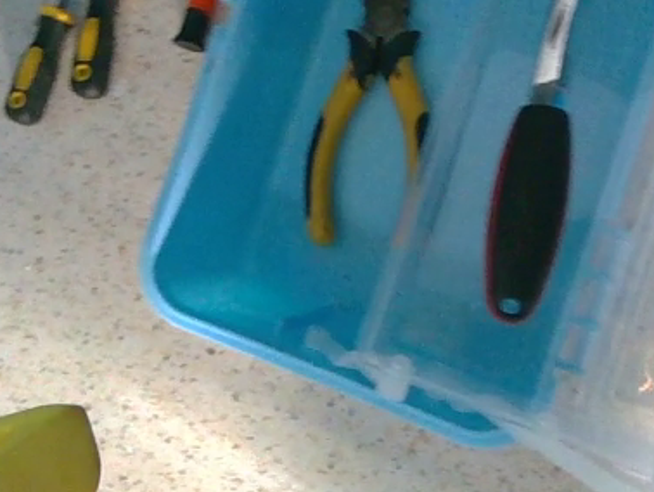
Prompt: What is the Euclidean distance from the gripper fingertips to the yellow-handled pliers seen at (339, 118)?
Response: Approx. 220 mm

Prompt: Check the distance from my fingertips to the black-and-red ratchet wrench seen at (544, 129).
Response: Approx. 133 mm

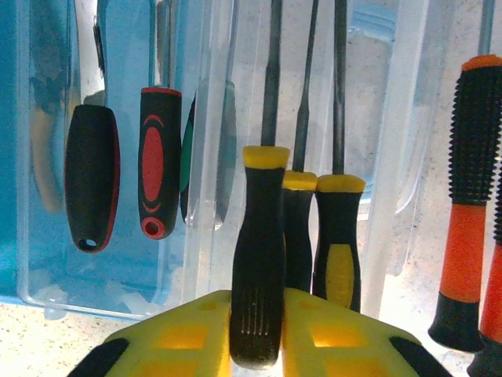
Prompt: What is the Euclidean distance from the gripper fingertips to the yellow collar seen at (265, 158)?
Response: Approx. 45 mm

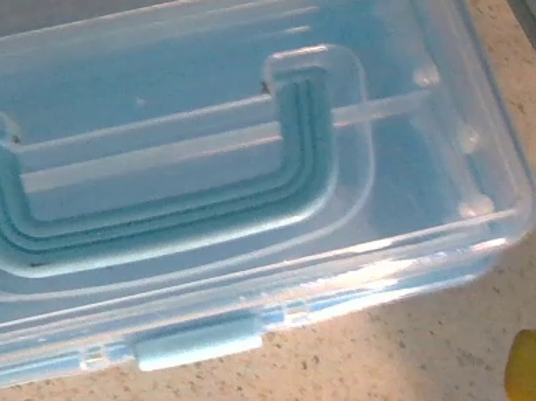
Prompt: What is the Euclidean distance from the gripper fingertips to the latch?
Response: Approx. 117 mm

